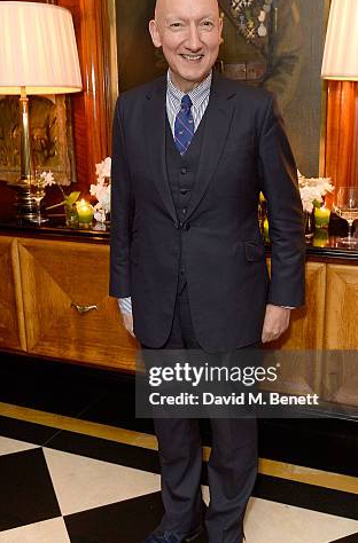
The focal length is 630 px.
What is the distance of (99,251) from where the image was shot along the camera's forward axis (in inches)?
97.1

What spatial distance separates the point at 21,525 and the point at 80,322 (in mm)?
854

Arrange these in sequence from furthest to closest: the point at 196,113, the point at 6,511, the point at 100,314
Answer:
the point at 100,314, the point at 6,511, the point at 196,113

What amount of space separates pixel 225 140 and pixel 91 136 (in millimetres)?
1394

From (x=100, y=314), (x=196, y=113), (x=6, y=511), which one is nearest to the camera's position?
(x=196, y=113)

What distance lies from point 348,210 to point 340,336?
0.45m

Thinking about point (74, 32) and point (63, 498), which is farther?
point (74, 32)

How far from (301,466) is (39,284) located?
1.28 m

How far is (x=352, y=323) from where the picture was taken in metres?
2.15

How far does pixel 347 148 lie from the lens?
7.84 feet

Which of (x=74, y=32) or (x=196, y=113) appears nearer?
(x=196, y=113)

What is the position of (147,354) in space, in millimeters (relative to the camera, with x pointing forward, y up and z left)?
(1786, -236, 89)

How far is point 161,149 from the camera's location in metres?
1.59

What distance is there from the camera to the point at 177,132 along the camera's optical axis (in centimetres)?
161

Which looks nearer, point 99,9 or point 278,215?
point 278,215

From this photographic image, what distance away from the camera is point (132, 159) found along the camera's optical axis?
165 cm

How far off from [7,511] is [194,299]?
1.05 meters

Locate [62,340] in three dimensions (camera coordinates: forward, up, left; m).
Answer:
(2.69, -0.30, 0.49)

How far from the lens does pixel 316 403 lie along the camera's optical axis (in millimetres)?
2318

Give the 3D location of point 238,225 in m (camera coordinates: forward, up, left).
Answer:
(1.61, 0.12, -0.15)

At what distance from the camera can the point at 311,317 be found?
2215 millimetres

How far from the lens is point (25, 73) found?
97.7 inches

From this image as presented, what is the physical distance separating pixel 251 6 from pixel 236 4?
62mm
